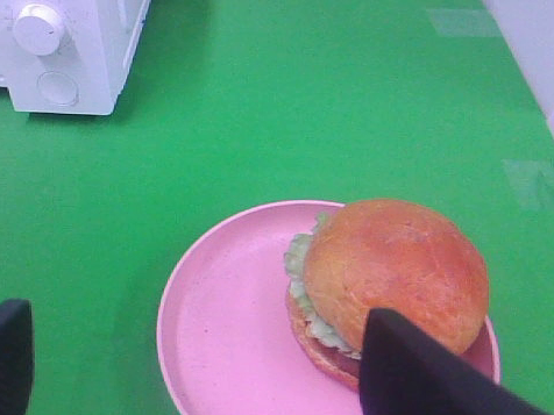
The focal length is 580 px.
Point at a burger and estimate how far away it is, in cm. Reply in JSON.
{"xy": [389, 278], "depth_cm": 30.2}
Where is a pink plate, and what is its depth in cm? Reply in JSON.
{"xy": [236, 365], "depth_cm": 37.7}
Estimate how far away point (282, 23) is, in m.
0.653
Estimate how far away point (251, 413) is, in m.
0.355
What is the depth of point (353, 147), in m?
0.514
